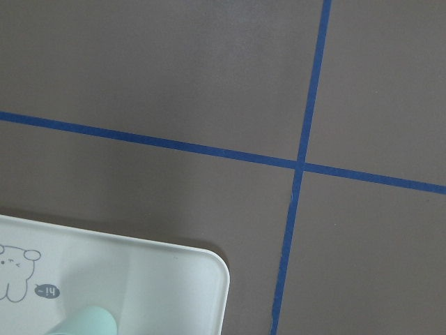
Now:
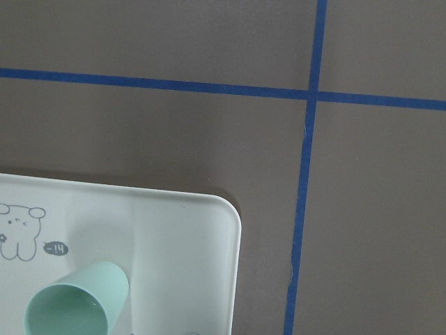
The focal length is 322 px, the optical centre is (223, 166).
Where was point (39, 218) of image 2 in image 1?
[33, 261]
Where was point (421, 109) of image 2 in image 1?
[390, 186]
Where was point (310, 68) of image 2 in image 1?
[299, 141]
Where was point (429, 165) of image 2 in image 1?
[395, 234]
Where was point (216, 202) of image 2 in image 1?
[207, 255]
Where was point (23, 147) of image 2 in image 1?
[25, 190]
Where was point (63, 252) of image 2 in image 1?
[54, 295]
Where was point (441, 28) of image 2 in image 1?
[410, 118]
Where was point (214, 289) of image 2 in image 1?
out of view
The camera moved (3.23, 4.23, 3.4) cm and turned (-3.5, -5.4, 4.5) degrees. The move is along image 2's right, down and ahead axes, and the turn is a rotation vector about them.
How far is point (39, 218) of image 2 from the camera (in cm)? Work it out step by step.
In image 1: (33, 261)
Lens distortion: small
Without the rotation = (33, 261) rotated by (3.5, 5.4, -4.5) degrees = (81, 248)
Parallax in x = 81 − 39 = 42 px
Pixels from centre = 81 − 223 = -142 px
Depth = (focal length × move right − pixels from centre × move ahead) ÷ parallax = (322 × 3.23 − (-142) × 3.4) ÷ 42 = (1040.06 − (-482.8)) ÷ 42 = 1522.86 ÷ 42 = 36.3 cm
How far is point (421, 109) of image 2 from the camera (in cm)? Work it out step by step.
In image 1: (390, 186)
Lens distortion: small
Without the rotation = (390, 186) rotated by (3.5, 5.4, -4.5) degrees = (431, 152)
Parallax in y = 152 − 109 = 43 px
Pixels from centre = 152 − 166 = -14 px
Depth = (focal length × move down − pixels from centre × move ahead) ÷ parallax = (322 × 4.23 − (-14) × 3.4) ÷ 43 = (1362.06 − (-47.6)) ÷ 43 = 1409.66 ÷ 43 = 32.8 cm
